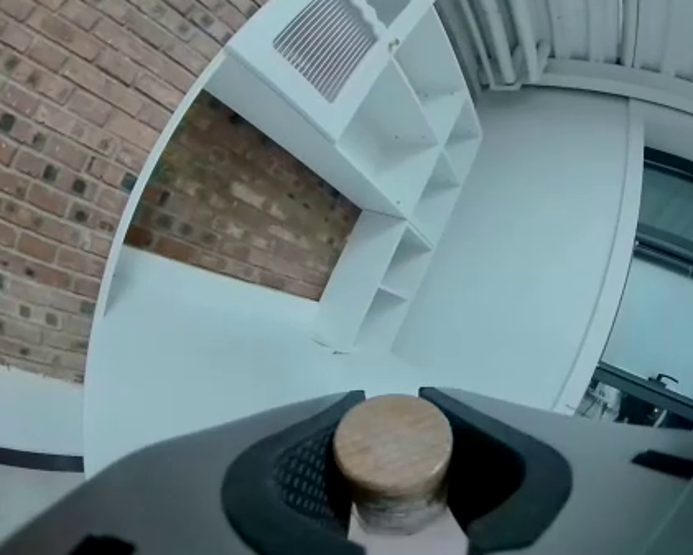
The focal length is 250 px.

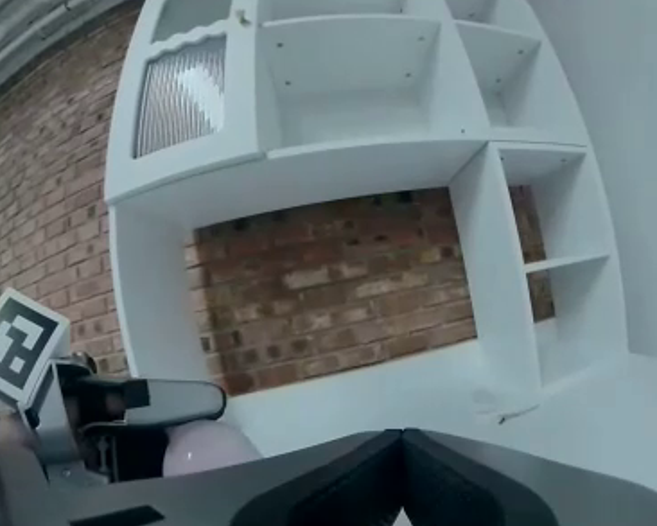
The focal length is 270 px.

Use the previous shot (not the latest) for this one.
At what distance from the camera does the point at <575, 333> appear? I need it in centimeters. 81.8 centimeters
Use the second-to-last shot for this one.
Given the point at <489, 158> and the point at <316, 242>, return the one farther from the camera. the point at <489, 158>
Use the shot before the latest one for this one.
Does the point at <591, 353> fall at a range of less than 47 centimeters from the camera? no
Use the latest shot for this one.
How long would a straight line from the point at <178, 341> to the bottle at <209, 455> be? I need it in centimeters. 48.9 centimeters
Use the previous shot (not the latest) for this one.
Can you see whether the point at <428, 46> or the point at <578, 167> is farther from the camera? the point at <578, 167>
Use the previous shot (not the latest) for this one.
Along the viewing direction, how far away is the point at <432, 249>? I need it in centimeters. 105.3 centimeters
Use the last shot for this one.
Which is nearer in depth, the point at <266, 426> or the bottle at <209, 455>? the bottle at <209, 455>
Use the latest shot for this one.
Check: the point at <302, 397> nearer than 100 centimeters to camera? yes
